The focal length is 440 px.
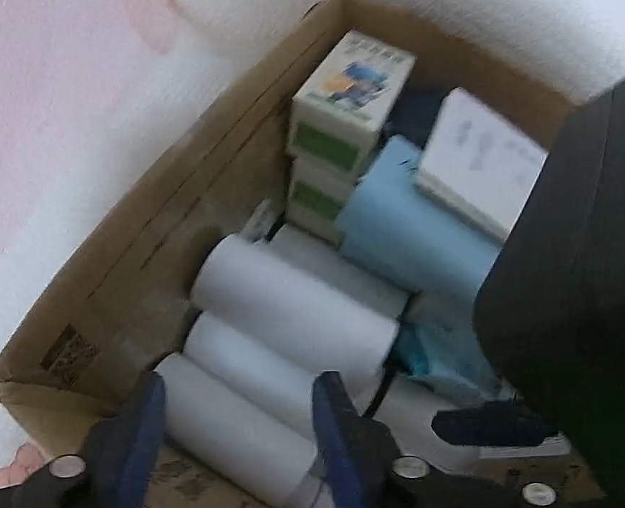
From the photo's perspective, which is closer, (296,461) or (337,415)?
(337,415)

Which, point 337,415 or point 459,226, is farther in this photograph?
point 459,226

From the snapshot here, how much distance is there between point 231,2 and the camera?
0.346m

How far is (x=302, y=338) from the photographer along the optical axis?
23.2 cm

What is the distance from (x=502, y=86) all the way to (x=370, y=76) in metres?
0.094

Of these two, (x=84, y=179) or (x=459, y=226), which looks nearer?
(x=459, y=226)

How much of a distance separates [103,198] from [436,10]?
318mm

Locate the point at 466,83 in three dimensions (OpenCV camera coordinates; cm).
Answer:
(10.6, -11.3, 26.9)

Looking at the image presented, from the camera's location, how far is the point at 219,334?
0.790ft

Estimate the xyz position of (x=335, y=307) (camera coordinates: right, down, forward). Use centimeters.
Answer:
(1.3, 2.8, 23.4)

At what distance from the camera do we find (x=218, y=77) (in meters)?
0.421

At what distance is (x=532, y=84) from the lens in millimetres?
249

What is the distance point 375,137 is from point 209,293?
12.4cm

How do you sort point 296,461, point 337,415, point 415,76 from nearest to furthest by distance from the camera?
1. point 337,415
2. point 296,461
3. point 415,76

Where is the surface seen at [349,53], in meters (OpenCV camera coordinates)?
(0.025, -0.121, 0.248)

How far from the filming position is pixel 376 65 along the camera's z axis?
0.816ft

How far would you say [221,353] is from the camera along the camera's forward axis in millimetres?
239

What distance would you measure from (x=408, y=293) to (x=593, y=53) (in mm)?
211

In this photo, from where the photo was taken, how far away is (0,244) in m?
0.322

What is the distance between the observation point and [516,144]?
254mm

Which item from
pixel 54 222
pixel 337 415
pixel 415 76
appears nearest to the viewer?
pixel 337 415

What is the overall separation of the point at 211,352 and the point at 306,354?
0.054 meters

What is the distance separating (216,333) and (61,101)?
10.97 inches
